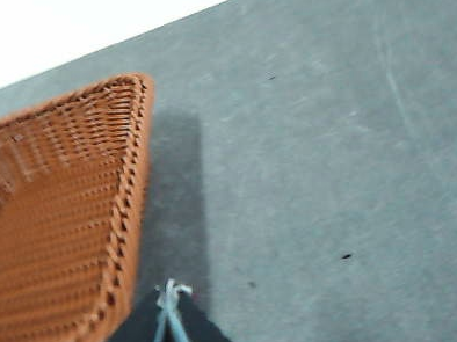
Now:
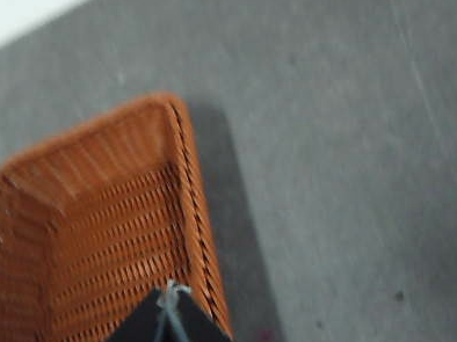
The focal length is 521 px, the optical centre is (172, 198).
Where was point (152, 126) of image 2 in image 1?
[119, 105]
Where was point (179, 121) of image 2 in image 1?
[142, 92]
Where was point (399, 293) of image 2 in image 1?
[347, 254]
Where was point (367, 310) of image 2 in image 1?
[308, 269]
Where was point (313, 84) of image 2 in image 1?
[288, 93]
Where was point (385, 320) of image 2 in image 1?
[328, 278]
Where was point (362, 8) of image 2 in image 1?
[345, 40]
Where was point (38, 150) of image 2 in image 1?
[1, 118]
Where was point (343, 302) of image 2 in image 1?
[284, 262]
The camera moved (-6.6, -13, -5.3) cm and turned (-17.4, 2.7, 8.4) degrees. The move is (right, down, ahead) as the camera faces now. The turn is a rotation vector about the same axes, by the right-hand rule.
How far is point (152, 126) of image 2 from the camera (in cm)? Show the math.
Match in image 1: (119, 105)
Lens distortion: small
Corrected for the turn = (119, 105) rotated by (17.4, -2.7, -8.4) degrees = (60, -62)
Parallax in y = -62 - 126 = -188 px
Pixels from centre = -62 - 198 = -260 px
Depth = (focal length * move down - pixels from centre * move ahead) / parallax = (521 * (-13) - (-260) * (-5.3)) / (-188) = (-6773 - 1378) / (-188) = -8151 / (-188) = 43.4 cm
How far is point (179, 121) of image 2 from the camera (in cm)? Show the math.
Match in image 1: (142, 92)
Lens distortion: small
Corrected for the turn = (142, 92) rotated by (17.4, -2.7, -8.4) degrees = (82, -81)
Parallax in y = -81 - 121 = -202 px
Pixels from centre = -81 - 198 = -279 px
Depth = (focal length * move down - pixels from centre * move ahead) / parallax = (521 * (-13) - (-279) * (-5.3)) / (-202) = (-6773 - 1478.7) / (-202) = -8251.7 / (-202) = 40.9 cm
